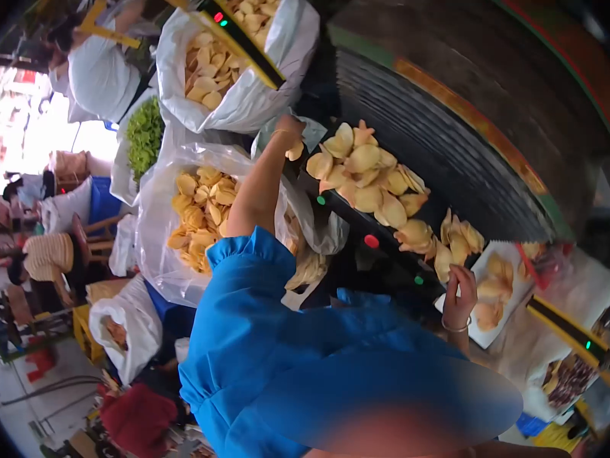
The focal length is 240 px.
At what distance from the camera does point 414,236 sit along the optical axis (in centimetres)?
50.0

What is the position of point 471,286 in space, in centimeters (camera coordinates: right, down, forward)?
(30.6, 10.4, 34.5)

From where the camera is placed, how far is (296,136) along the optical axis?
0.530 m

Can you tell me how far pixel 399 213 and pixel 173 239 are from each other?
2.507 ft

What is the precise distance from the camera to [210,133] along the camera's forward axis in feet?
2.928

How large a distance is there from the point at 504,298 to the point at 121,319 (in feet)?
5.630

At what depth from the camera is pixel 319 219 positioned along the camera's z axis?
2.759ft

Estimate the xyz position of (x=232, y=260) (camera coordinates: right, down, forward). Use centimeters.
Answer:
(-8.4, 3.6, 26.3)

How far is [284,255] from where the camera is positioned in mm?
301

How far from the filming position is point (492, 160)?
25.5cm

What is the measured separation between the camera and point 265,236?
0.940 feet

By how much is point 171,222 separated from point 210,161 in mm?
384

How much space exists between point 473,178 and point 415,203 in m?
0.195

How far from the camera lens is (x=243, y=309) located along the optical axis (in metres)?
0.184

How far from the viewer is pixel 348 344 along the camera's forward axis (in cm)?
19.2

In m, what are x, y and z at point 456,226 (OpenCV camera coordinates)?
(0.368, -0.008, 0.489)

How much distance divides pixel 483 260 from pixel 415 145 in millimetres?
391

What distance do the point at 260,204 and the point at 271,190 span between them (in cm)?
4.8
